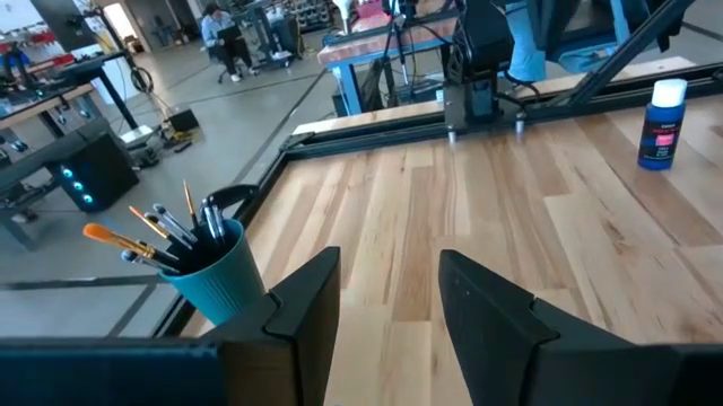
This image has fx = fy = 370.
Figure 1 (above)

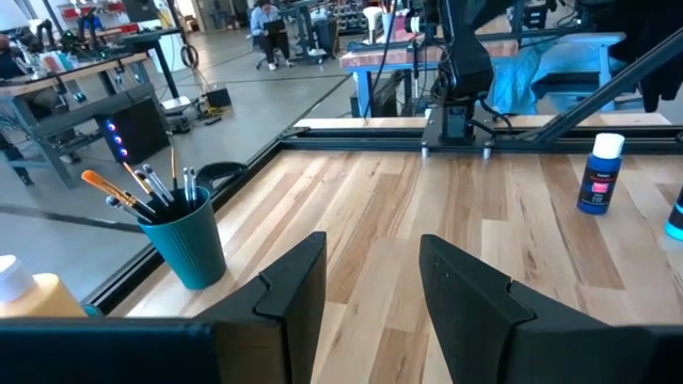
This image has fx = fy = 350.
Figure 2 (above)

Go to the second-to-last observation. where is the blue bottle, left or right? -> Right.
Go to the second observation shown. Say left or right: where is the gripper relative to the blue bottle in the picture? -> Left.
